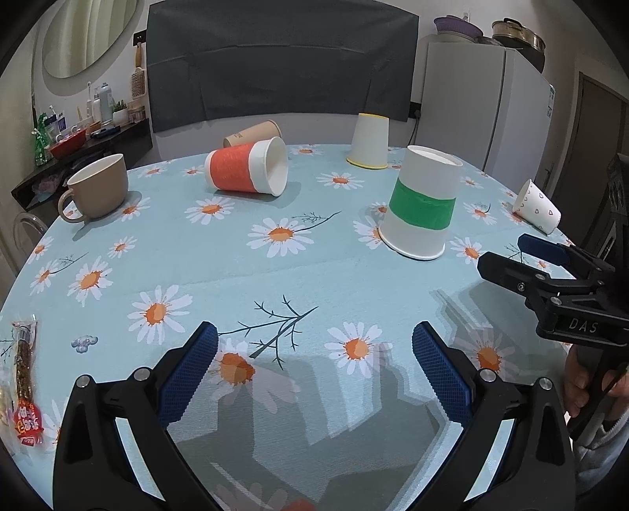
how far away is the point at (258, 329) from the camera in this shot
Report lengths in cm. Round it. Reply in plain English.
15 cm, roughly.

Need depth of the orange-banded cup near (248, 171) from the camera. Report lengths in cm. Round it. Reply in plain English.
Roughly 25 cm from the viewpoint.

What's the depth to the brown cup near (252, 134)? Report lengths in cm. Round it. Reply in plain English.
Estimated at 35 cm.

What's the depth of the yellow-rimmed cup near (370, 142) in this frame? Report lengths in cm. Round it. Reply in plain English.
That's 37 cm.

